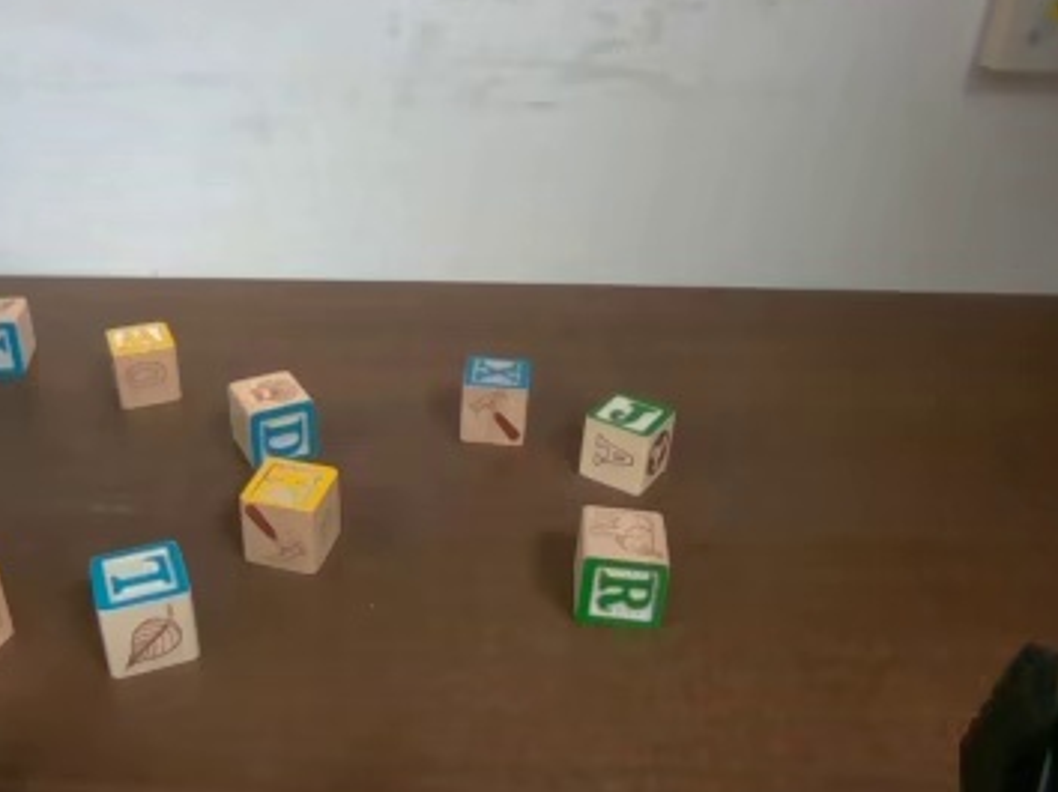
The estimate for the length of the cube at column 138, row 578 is 4.1cm.
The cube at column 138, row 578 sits 32.4cm from the camera.
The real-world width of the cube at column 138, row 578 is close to 2.8cm.
